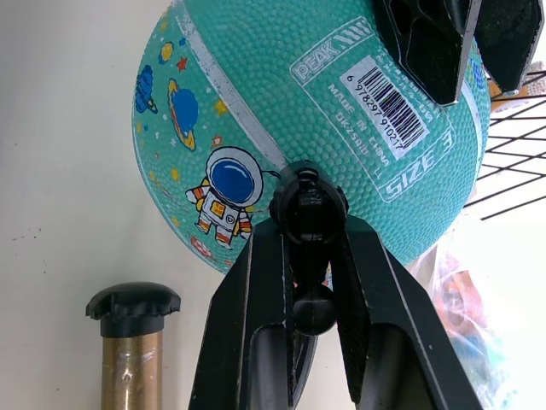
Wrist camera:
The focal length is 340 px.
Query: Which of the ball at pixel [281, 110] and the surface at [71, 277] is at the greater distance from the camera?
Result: The surface at [71, 277] sits farther back.
